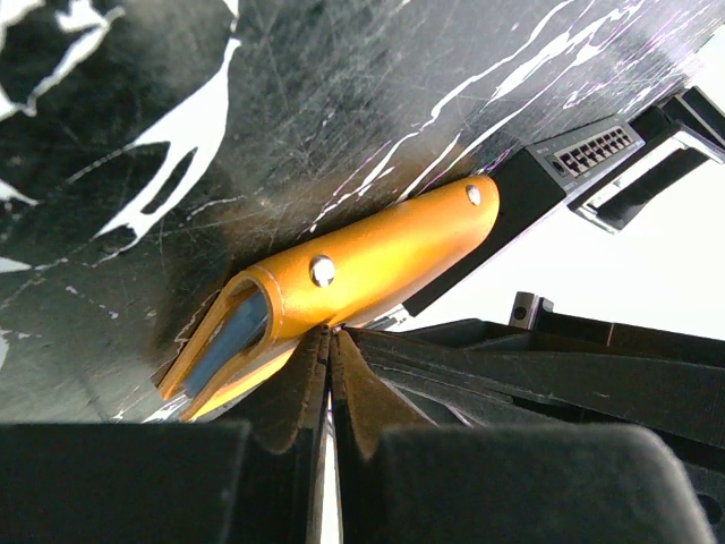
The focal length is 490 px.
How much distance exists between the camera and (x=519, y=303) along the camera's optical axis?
0.722ft

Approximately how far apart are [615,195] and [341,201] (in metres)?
0.536

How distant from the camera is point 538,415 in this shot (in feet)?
0.511

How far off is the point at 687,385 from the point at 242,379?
0.128 meters

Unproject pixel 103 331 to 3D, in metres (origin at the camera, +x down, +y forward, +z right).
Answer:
(0.010, 0.080, -0.044)

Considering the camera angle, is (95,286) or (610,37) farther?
(610,37)

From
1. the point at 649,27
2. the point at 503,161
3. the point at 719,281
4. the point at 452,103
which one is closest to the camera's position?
the point at 452,103

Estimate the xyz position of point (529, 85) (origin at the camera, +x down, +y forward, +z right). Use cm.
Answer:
(-4.6, 12.4, 4.1)

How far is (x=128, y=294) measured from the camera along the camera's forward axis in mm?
74

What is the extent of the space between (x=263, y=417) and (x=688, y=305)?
2.800 ft

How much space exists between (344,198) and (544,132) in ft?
0.405

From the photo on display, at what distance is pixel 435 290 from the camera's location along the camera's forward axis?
9.38 inches

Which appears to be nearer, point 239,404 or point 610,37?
point 239,404

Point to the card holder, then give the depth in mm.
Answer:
(373, 255), 122 mm

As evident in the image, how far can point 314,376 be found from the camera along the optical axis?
0.328 feet

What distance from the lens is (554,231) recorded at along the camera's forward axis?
2.687 feet

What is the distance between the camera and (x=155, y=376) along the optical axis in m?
0.126

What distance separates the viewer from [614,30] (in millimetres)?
131
